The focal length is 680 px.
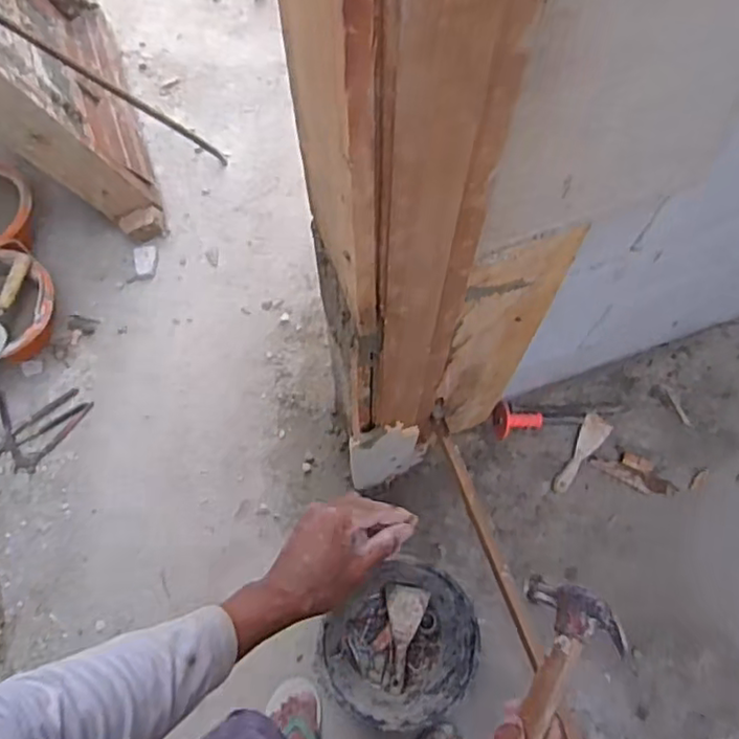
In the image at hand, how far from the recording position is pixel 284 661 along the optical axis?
52.55 inches

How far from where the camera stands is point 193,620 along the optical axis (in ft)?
1.758

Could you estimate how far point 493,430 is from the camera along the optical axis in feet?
4.995

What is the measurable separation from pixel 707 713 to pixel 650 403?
64.9 centimetres

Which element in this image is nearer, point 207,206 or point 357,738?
point 357,738

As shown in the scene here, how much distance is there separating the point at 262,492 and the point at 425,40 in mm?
1214

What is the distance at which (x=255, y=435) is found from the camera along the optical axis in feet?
5.003

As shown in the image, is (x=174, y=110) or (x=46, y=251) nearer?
(x=46, y=251)

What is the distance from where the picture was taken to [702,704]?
134.7cm

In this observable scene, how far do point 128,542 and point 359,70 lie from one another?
4.185 feet

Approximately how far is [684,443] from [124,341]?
131.7cm

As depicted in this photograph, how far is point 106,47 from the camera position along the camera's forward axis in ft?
6.036

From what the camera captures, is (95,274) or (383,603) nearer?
(383,603)

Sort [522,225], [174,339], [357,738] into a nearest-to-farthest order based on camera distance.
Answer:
[522,225]
[357,738]
[174,339]

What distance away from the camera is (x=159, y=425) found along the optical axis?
1.536m

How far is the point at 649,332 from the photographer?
147.2 centimetres

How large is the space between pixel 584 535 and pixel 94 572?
1042mm

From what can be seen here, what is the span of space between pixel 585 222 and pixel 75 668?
2.197 feet

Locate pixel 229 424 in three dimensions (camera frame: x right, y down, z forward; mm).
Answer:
(-315, 124, 1533)

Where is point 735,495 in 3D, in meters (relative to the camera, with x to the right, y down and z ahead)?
(0.811, 0.280, 1.506)

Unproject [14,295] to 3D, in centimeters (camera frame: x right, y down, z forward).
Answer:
(-76.2, -15.8, 145.9)

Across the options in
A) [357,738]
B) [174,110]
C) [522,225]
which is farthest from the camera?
[174,110]

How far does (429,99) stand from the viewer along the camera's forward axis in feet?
1.463
